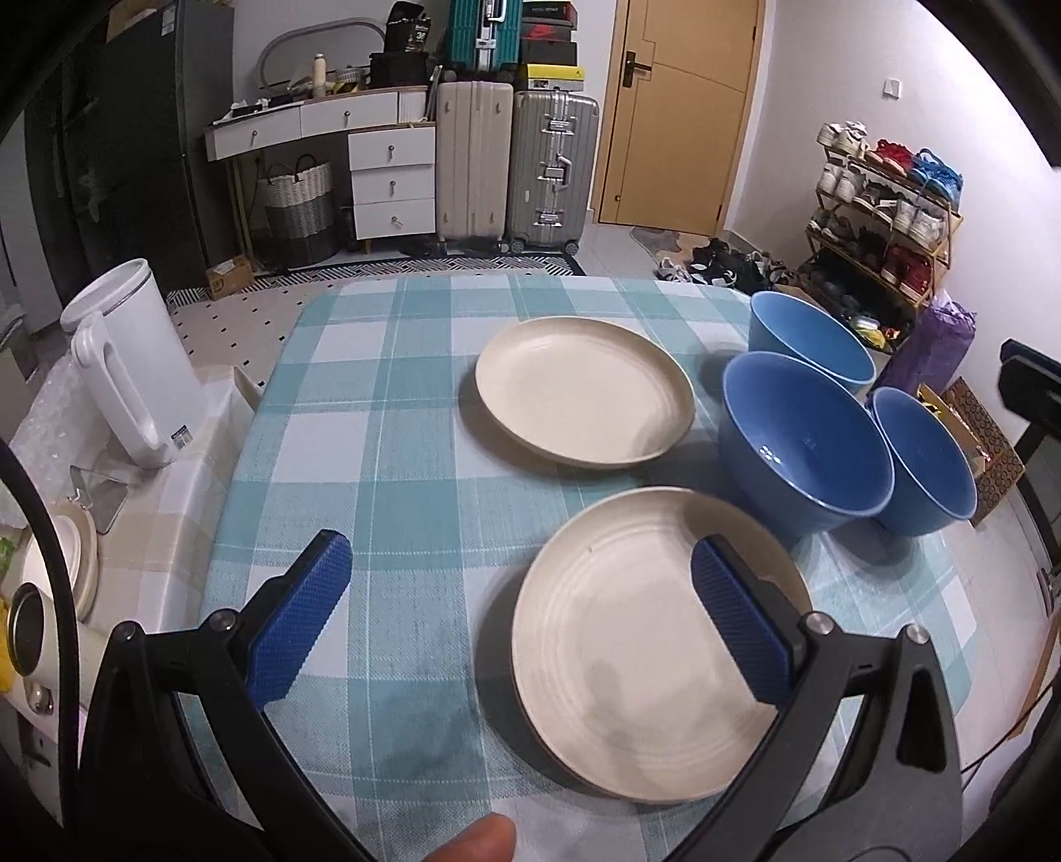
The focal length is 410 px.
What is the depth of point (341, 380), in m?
0.422
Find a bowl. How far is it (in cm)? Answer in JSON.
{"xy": [801, 447], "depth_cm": 35.6}
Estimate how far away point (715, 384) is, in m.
0.467
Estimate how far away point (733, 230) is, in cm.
261.5
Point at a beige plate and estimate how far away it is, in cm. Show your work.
Location: (583, 390)
Edge pixels: (476, 368), (693, 416)
Span in pixels = sqrt((693 - 476)**2 + (416 - 368)**2) = 222 px
Physical span ~ 22.7 cm
Distance from the camera = focal length * physical span / span in pixels = 410 * 22.7 / 222 = 41.9 cm
